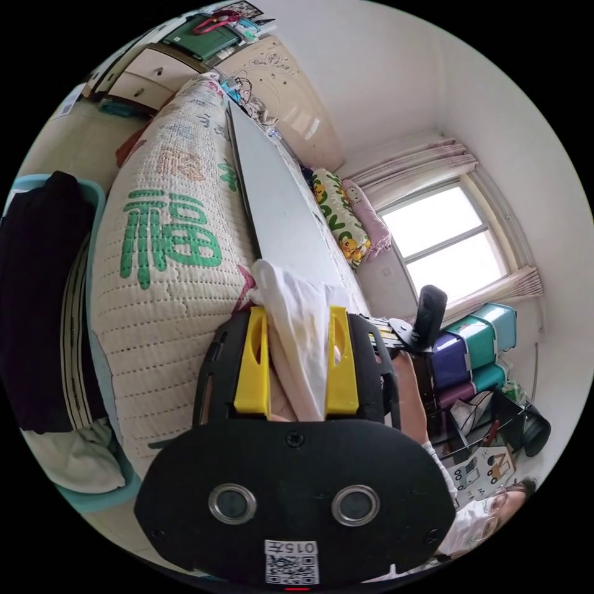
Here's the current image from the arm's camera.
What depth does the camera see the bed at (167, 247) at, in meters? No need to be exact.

roughly 0.2 m

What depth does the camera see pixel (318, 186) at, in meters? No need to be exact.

roughly 2.2 m

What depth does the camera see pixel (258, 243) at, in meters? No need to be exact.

roughly 0.3 m

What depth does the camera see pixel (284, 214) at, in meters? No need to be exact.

roughly 0.6 m

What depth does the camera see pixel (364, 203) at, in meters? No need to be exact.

roughly 2.3 m

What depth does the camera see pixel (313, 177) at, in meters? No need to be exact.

roughly 2.3 m

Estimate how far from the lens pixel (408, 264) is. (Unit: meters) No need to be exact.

roughly 2.8 m

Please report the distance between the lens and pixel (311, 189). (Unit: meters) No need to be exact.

roughly 2.3 m

